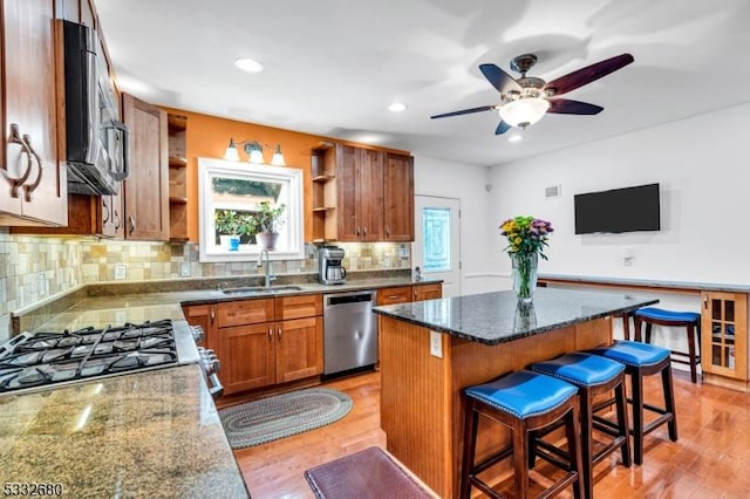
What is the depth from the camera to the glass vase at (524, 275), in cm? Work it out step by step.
Edges: (523, 254), (525, 302)
True size across the view: about 30.0 cm
Size in the image = sqrt((525 - 523)^2 + (302 - 254)^2) = 48 px
Focal length: about 360 px
Depth = focal length * true size / size in the image = 360 * 30.0 / 48 = 225.0 cm
